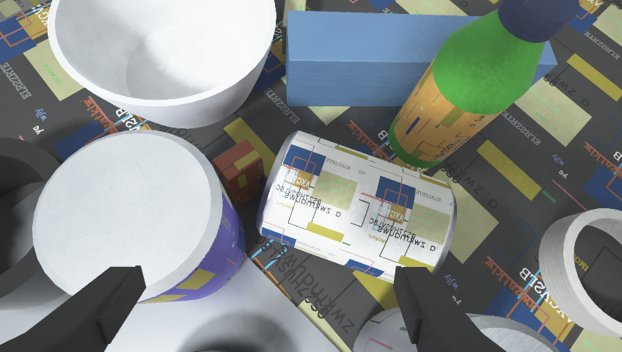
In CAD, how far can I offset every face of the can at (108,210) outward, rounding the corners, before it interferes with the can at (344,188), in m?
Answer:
0.010
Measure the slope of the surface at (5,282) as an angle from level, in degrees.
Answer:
0
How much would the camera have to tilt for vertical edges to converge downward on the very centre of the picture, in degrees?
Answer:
21
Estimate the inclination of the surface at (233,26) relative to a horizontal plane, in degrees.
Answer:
70
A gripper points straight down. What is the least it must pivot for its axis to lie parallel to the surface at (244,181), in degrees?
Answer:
0
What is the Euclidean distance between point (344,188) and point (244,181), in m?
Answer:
0.069
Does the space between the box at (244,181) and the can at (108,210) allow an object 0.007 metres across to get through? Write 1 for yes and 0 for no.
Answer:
0
